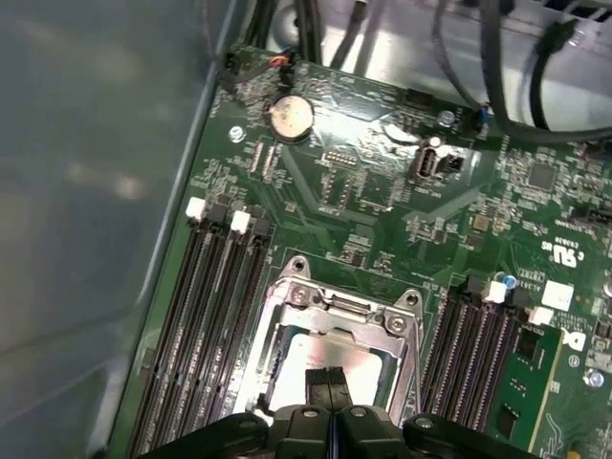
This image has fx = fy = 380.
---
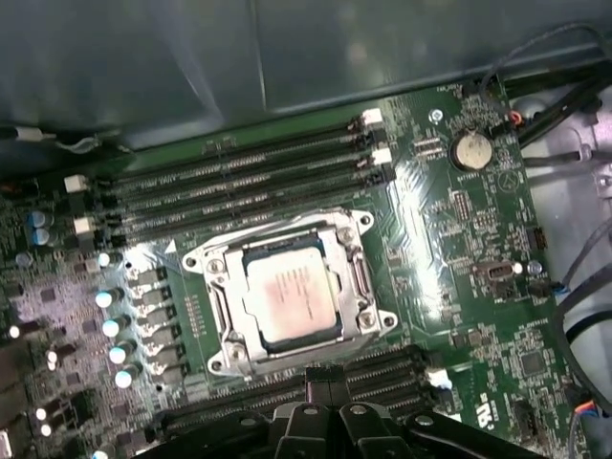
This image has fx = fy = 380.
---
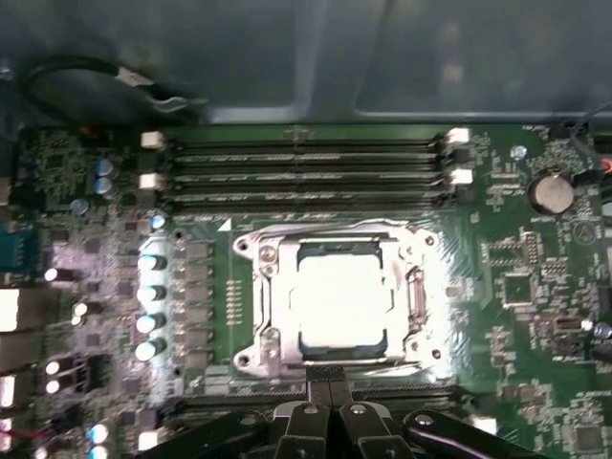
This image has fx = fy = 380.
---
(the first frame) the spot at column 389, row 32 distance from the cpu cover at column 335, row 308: 5.7 in
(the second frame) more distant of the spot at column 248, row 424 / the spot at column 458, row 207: the spot at column 458, row 207
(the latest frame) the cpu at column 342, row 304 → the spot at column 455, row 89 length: 4.4 in
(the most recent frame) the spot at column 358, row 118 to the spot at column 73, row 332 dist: 6.9 in
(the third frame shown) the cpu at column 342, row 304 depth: 7.1 in
